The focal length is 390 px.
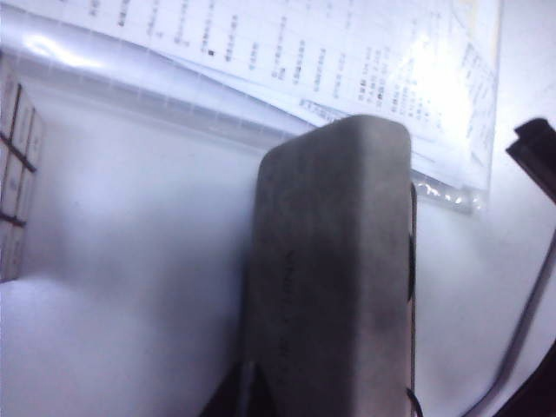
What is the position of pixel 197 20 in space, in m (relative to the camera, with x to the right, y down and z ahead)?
(-0.036, -0.077, 0.161)

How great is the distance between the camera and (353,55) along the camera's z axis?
0.191m

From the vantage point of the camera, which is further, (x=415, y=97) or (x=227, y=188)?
(x=415, y=97)

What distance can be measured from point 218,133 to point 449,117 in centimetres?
12.9

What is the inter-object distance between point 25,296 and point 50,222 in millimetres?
27

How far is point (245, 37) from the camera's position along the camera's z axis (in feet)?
0.553

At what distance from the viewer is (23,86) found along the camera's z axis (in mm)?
141

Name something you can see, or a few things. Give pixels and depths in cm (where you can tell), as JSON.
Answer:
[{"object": "case", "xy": [334, 277]}, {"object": "plastic sleeve", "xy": [347, 61], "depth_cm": 18.9}]

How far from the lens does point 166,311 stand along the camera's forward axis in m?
0.154

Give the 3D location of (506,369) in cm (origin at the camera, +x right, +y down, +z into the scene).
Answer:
(12.7, 9.2, 22.7)

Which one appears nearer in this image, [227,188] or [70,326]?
[70,326]

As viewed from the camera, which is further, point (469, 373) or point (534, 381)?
point (469, 373)

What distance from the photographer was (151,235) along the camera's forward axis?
0.155 metres

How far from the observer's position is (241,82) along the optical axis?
16.8cm

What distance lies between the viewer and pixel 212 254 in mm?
163

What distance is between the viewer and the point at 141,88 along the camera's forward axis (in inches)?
6.04

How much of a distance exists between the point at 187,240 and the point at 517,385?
208 mm
